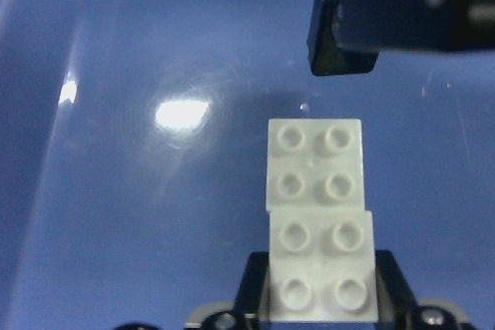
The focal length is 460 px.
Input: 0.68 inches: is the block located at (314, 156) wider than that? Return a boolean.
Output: true
